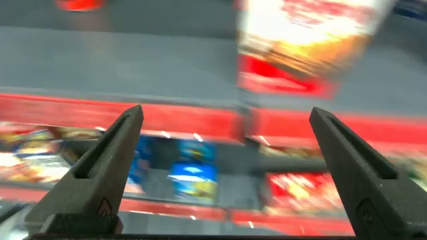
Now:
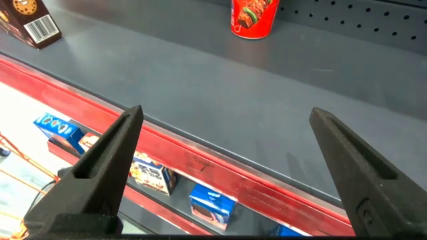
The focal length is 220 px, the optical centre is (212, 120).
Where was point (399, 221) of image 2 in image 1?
on the gripper
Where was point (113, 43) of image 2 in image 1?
out of view
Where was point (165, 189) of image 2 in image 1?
hidden
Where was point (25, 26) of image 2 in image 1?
out of view
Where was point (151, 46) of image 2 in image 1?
out of view
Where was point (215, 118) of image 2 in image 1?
[50, 74]
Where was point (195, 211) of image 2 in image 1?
hidden
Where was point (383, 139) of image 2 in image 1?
[191, 58]
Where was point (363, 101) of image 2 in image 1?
[183, 37]
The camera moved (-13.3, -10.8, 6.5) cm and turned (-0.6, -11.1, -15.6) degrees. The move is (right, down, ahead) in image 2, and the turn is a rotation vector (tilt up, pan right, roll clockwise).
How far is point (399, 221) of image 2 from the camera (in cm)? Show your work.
Same point in image 1: it moves with the camera, so can't triangulate
Estimated depth ≈ 6.4 cm
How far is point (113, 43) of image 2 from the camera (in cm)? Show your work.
Same point in image 1: out of view, so can't triangulate
Estimated depth ≈ 33.2 cm
